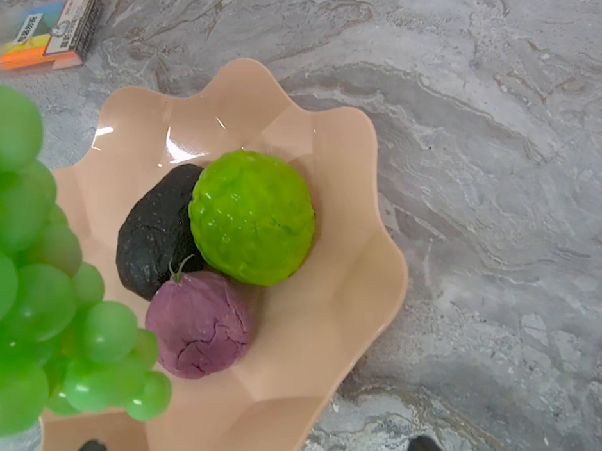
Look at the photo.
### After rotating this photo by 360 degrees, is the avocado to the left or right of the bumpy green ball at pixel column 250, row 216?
Left

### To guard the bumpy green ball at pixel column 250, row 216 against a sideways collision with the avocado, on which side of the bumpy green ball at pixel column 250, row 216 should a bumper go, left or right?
Left

